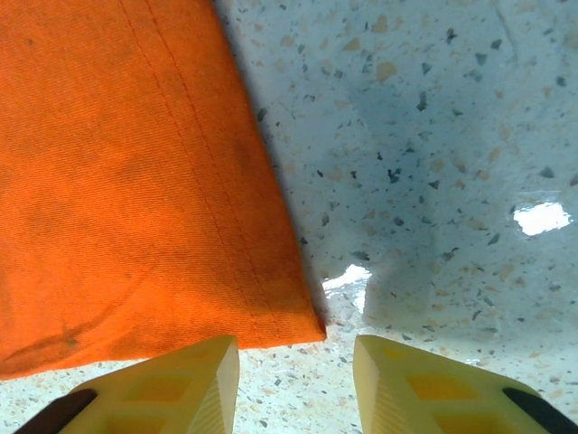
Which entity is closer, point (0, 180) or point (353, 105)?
point (353, 105)

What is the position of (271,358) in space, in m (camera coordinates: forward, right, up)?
(0.117, -0.006, -0.046)

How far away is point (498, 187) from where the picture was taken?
76 millimetres

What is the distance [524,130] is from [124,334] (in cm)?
13.9

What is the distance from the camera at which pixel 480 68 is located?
69mm

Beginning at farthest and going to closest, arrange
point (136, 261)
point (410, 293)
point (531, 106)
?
point (136, 261), point (410, 293), point (531, 106)

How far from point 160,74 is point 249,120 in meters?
0.025

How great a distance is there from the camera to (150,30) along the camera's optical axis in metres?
0.084

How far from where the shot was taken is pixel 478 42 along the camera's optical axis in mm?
67

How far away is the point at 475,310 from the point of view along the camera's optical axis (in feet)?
0.292

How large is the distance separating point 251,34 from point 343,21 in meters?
0.021

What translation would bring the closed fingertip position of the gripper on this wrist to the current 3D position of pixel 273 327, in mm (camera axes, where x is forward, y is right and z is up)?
(12, -6, 3)

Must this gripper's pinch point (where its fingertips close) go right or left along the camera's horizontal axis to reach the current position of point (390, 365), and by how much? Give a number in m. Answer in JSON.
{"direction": "right", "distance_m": 0.019}

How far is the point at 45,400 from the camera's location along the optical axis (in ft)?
0.572

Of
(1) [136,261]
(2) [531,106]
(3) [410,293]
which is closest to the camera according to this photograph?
(2) [531,106]

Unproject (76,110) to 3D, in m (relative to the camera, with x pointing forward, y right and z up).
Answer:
(0.099, -0.060, 0.031)

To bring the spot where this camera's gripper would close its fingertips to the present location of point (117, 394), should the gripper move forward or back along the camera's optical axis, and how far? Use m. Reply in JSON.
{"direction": "back", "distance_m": 0.031}

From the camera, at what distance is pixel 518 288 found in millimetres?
83

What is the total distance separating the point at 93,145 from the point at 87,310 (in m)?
0.067

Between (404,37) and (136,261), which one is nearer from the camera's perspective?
(404,37)

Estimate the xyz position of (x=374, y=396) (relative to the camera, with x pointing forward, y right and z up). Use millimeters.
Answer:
(73, 17, -37)

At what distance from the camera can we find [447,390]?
0.070m

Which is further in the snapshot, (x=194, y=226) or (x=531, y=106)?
(x=194, y=226)

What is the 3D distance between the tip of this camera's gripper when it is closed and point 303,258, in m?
0.025

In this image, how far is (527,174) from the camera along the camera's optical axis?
7.4 centimetres

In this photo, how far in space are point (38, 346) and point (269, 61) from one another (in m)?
0.157
